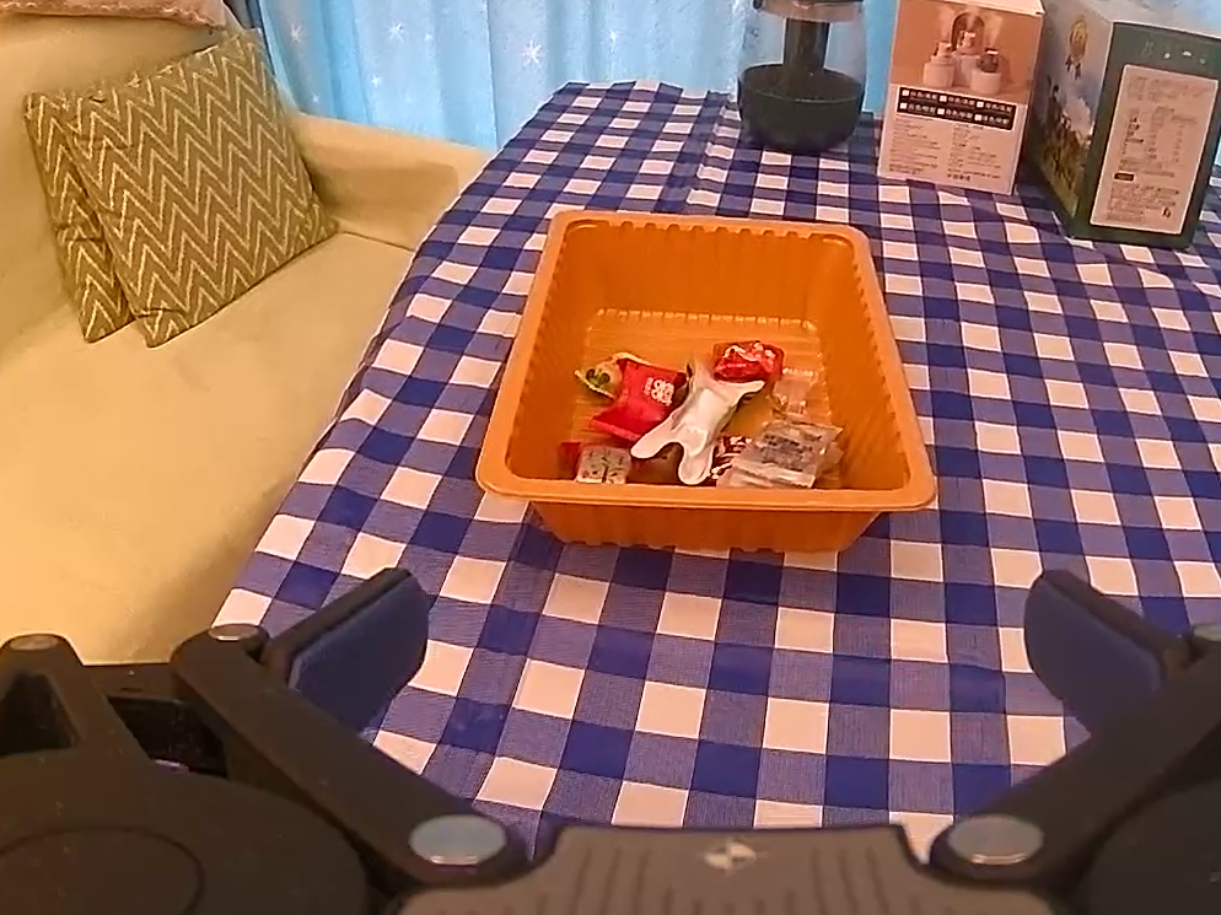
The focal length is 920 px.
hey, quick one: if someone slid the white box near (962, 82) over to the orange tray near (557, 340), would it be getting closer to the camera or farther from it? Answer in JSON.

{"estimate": "closer"}

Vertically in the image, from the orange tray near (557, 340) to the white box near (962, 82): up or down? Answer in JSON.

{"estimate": "up"}

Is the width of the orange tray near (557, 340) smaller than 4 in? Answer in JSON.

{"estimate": false}

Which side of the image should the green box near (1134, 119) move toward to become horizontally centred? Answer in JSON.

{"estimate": "left"}

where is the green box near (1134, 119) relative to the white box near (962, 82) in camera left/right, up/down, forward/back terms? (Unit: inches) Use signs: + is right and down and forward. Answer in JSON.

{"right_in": 5.2, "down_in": 1.9, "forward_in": -3.4}

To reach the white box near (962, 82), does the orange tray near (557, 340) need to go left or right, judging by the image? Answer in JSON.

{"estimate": "right"}

